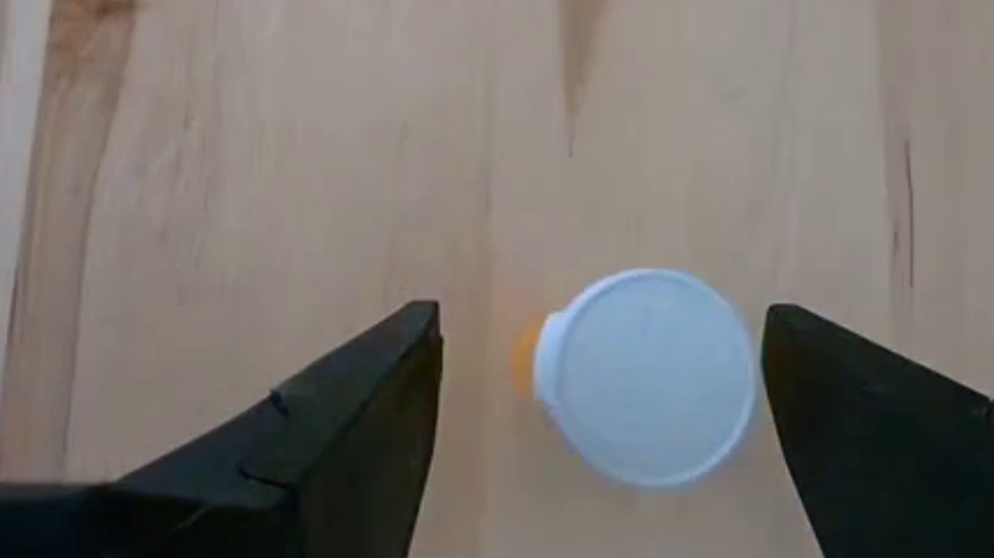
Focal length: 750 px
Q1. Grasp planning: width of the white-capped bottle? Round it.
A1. 3 cm

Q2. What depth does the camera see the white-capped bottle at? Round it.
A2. 9 cm

